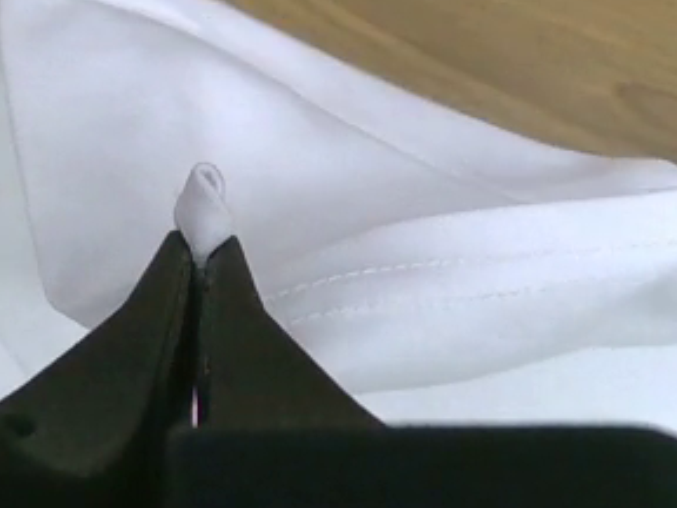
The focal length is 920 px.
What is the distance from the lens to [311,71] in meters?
0.241

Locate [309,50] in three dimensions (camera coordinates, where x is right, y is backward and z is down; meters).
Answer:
(-0.008, -0.241, -0.054)

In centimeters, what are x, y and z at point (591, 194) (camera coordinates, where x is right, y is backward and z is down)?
(6.8, -25.7, -1.7)

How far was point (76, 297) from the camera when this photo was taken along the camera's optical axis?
22.7 cm

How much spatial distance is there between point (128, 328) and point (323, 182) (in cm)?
14.4

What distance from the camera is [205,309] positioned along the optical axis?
0.113 metres

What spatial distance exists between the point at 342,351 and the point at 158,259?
99 mm

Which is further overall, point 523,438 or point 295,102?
point 295,102

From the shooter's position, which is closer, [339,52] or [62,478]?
[62,478]

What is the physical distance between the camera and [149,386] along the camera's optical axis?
8.7 cm

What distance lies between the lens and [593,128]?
267 mm

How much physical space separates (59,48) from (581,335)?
154mm

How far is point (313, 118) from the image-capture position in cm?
24.1

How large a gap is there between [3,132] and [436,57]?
11.7 cm

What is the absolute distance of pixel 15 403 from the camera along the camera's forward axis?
83 millimetres

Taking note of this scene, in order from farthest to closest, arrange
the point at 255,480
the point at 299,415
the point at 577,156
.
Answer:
1. the point at 577,156
2. the point at 299,415
3. the point at 255,480

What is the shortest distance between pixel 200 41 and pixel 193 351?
0.142 metres

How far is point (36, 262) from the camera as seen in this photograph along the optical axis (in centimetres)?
22.6

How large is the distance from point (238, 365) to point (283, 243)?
148 mm

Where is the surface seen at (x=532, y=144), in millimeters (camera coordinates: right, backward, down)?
(53, -261, -31)

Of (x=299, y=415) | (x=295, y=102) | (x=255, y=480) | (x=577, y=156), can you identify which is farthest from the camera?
(x=577, y=156)

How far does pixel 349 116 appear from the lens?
0.244 meters
